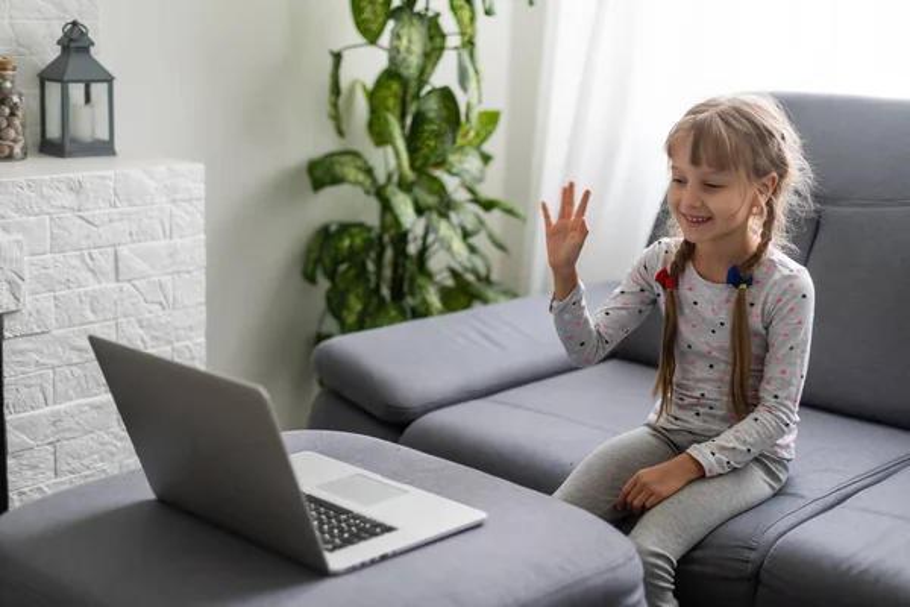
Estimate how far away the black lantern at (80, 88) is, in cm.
263.1
